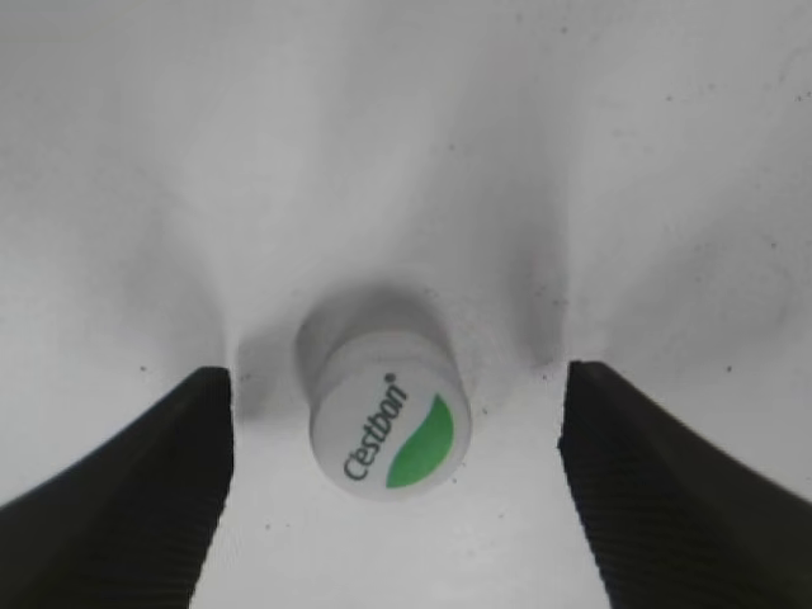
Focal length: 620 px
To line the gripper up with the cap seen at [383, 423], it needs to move 4 millimeters to the left.
